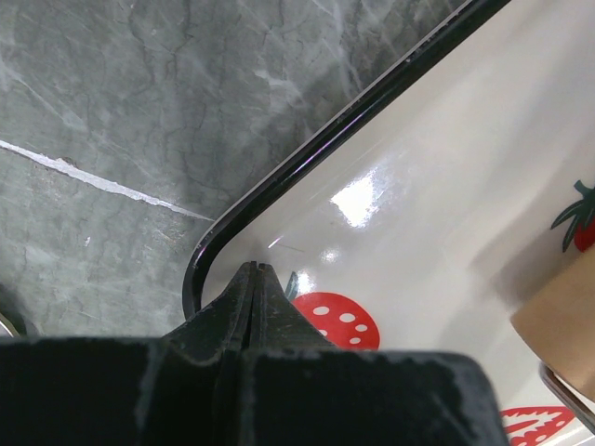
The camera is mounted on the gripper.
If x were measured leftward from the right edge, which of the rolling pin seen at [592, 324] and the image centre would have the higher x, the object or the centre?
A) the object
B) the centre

B) the centre

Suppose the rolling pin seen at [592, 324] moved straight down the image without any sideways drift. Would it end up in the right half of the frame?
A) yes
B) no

A) yes

